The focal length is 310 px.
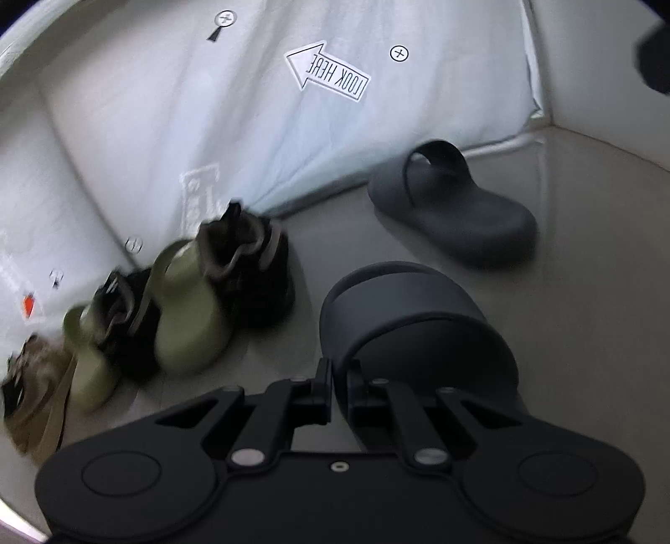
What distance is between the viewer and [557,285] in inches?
8.37

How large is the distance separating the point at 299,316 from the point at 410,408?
21.6 centimetres

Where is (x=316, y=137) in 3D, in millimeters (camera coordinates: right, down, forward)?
(-35, -229, 427)

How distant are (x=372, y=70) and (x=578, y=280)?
40.3cm

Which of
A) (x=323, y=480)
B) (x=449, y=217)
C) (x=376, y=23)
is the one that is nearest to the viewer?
(x=323, y=480)

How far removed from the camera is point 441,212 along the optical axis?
11.63 inches

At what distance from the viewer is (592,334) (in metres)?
0.170

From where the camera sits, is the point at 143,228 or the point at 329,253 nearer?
the point at 329,253

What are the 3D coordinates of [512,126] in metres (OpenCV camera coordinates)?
(0.336, -0.320, 0.477)

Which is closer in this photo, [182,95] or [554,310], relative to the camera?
[554,310]

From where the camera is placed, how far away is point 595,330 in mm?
171

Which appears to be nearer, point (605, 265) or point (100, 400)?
point (605, 265)

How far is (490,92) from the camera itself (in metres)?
0.439

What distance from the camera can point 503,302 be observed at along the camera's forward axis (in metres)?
0.222

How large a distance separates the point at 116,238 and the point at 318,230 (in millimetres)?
354

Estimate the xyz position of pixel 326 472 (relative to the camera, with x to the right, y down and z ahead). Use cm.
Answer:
(-0.3, 3.7, 5.6)

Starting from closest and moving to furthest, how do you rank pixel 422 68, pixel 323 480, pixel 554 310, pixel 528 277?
pixel 323 480, pixel 554 310, pixel 528 277, pixel 422 68

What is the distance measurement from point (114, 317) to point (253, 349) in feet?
0.554

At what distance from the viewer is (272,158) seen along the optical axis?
1.383 ft

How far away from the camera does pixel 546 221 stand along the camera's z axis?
272 millimetres

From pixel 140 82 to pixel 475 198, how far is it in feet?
1.551

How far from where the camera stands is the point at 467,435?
6.7 cm

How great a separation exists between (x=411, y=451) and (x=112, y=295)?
0.384m
